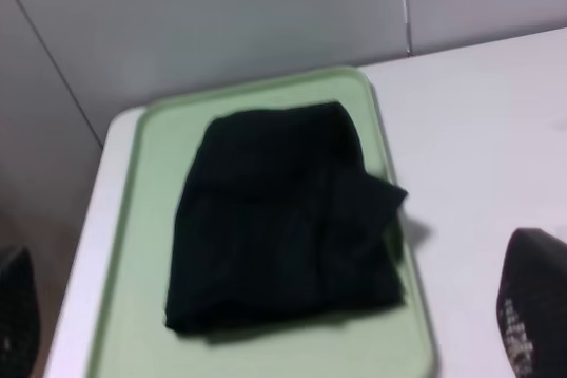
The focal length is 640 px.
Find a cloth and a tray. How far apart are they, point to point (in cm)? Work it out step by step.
Cloth: pixel (282, 214), depth ≈ 51.7 cm
Tray: pixel (383, 343), depth ≈ 46.9 cm
Offset in the image plane ≈ 11.0 cm
Depth offset = 51.7 - 46.9 = 4.8 cm
Straight-line distance = √(offset in the image plane² + depth offset²) = √(11.0² + 4.8²) = 12.0 cm
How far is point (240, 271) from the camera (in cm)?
47.9
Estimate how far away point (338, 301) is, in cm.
47.5
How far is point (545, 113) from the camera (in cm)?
59.6
